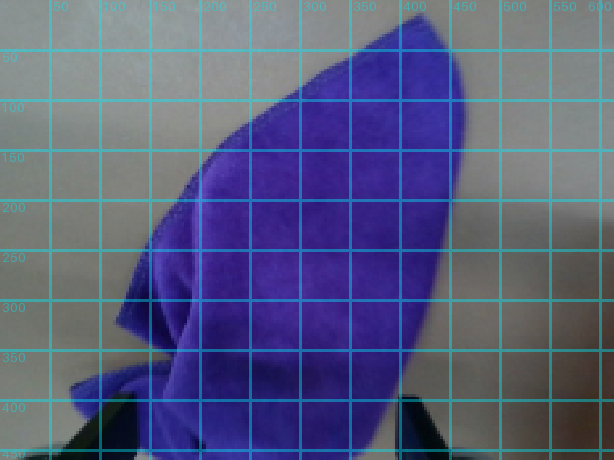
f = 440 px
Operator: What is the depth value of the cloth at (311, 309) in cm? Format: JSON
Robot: {"answer_cm": 20.1}
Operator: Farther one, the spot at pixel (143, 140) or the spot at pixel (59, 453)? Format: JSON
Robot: {"answer": "spot at pixel (143, 140)"}
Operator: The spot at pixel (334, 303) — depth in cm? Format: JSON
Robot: {"answer_cm": 20.3}
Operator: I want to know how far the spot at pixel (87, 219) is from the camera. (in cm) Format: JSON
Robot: {"answer_cm": 21.9}
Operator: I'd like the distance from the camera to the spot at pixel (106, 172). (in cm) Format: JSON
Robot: {"answer_cm": 21.3}
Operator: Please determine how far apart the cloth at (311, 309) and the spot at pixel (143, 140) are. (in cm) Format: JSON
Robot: {"answer_cm": 11.2}
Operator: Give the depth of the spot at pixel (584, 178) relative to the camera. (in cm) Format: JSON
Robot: {"answer_cm": 19.7}
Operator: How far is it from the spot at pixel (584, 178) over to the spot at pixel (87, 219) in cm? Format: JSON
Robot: {"answer_cm": 23.5}
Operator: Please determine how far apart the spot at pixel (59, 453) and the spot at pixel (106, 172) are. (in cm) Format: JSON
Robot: {"answer_cm": 13.7}
